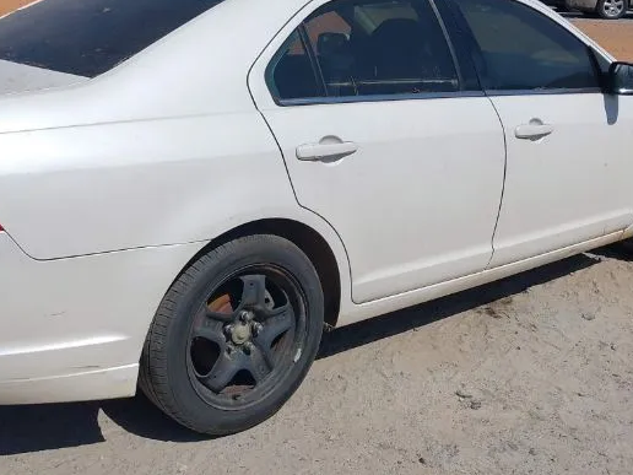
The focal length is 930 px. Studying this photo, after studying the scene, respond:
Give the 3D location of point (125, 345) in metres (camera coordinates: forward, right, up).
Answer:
(3.07, -0.64, -0.36)

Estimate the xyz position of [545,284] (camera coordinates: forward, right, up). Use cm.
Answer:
(519, 125, -25)

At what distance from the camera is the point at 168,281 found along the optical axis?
3084mm

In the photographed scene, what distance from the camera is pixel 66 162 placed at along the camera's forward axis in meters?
2.83

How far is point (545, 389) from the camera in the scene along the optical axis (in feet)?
13.0

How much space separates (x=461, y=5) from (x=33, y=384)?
254 centimetres

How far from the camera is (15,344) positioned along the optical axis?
2863mm

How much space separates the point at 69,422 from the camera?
140 inches

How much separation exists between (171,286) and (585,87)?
2.50m

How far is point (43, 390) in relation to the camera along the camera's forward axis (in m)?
2.98

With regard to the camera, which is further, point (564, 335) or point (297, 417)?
point (564, 335)

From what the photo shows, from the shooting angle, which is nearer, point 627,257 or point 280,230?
point 280,230

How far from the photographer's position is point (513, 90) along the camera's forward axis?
425 centimetres

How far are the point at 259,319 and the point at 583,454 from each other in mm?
1282

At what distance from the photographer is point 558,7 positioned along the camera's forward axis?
26376 millimetres

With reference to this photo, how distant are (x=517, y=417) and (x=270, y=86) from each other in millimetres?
1620

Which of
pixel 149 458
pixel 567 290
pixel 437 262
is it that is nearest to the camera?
pixel 149 458

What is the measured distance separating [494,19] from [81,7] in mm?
1920

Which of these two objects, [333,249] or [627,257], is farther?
[627,257]

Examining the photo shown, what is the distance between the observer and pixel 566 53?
15.1 ft

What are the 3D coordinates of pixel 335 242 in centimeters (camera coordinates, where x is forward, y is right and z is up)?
(357, 7, -2)

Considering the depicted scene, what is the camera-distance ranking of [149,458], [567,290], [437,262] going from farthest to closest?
[567,290]
[437,262]
[149,458]

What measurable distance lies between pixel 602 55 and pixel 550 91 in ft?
1.56
